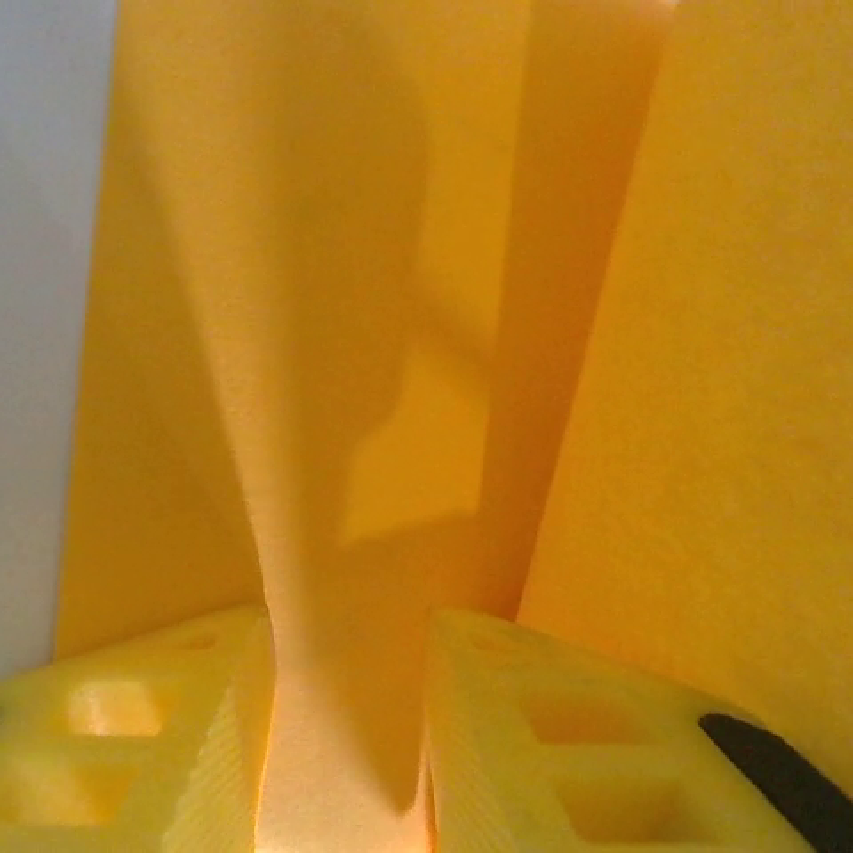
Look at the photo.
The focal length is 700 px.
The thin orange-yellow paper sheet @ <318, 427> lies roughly 3.3 centimeters from the fingertips.
